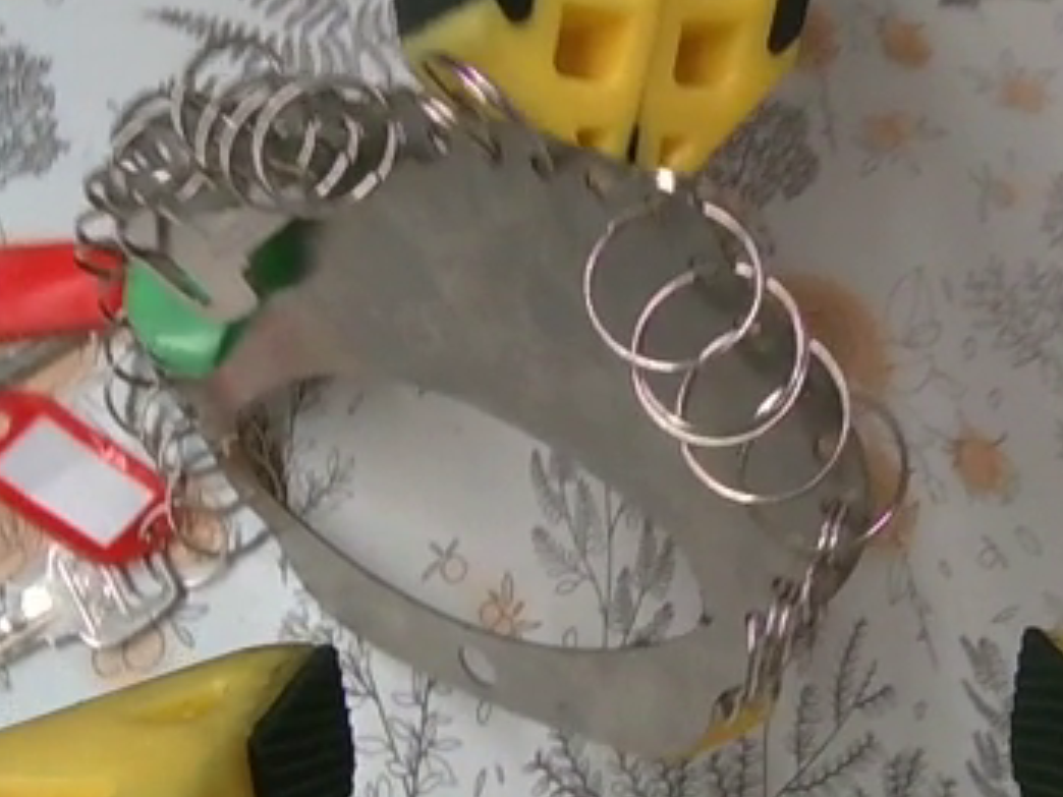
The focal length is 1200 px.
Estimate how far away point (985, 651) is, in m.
0.30
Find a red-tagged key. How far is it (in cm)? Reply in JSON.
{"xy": [32, 456], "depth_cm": 24.5}
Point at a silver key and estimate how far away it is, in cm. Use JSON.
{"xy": [87, 603], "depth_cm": 23.7}
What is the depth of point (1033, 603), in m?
0.31
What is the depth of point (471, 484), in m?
0.27
